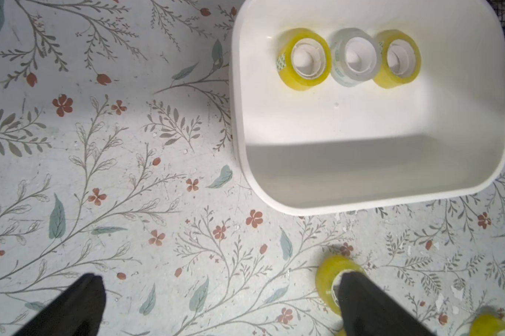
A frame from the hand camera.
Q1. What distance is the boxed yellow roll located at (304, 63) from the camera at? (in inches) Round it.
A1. Approximately 10 inches.

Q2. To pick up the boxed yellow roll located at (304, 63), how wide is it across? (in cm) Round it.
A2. Approximately 5 centimetres.

